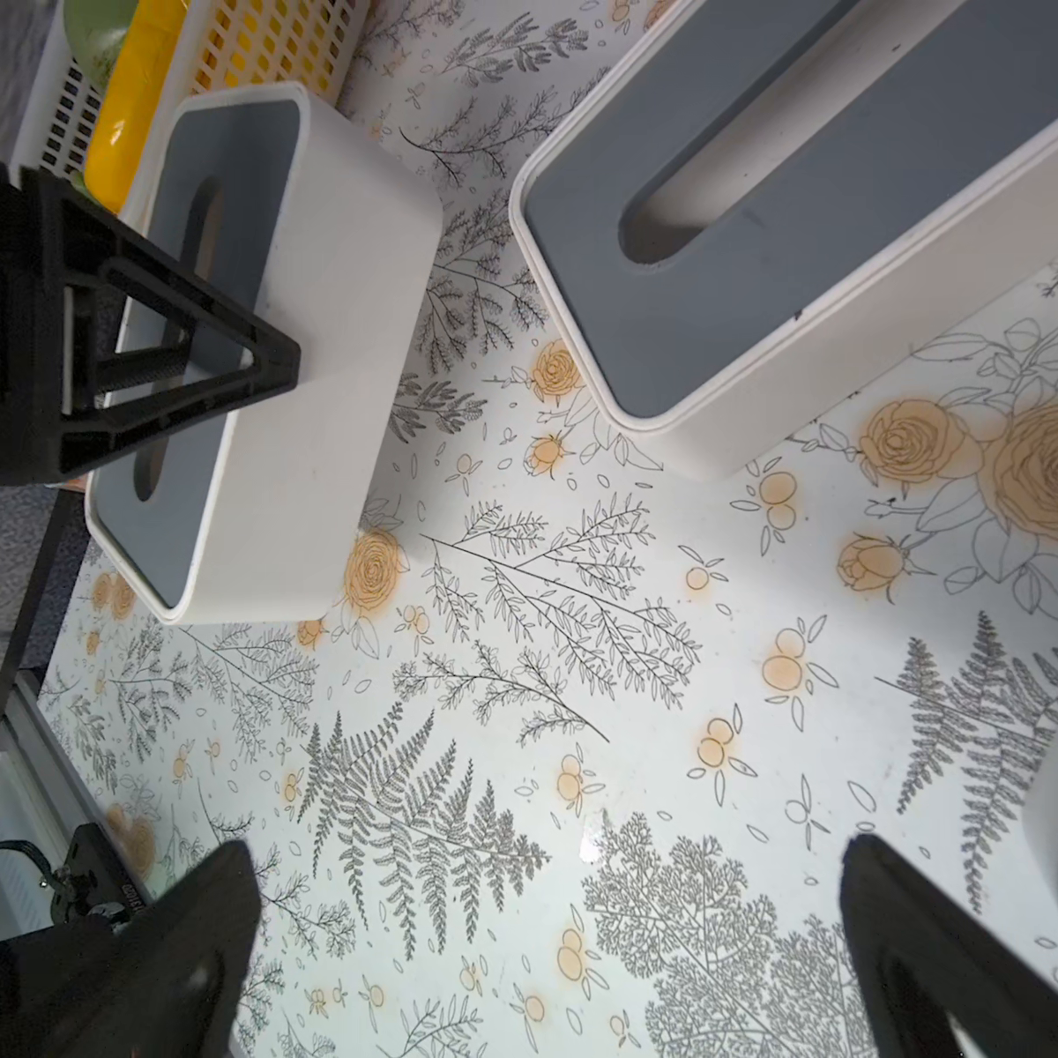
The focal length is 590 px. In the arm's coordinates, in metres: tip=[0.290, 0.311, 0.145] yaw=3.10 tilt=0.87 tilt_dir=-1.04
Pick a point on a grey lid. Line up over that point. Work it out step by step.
Grey lid: at (1013, 60)
Spot straight below the gripper: (755, 776)
Offset right in the image ≈ 0.089 m
Offset up in the image ≈ 0.168 m
Image right, in the arm's axes = (cos(yaw), sin(yaw)) = (cos(3.10), sin(3.10)) = (-0.999, 0.042)
Image up, in the arm's axes = (-sin(yaw), cos(yaw)) = (-0.042, -0.999)
Move = offset right * image right + offset up * image up = 0.089 * (-0.999, 0.042) + 0.168 * (-0.042, -0.999) = (-0.096, -0.164) m
Target = tip + move = (0.290, 0.311) + (-0.096, -0.164) = (0.194, 0.147) m
Distance to move = sqrt((-0.096)^2 + (-0.164)^2) = 0.190 m
Lined up to begin with (within 0.02 m)? 0.190 >= 0.02, so no
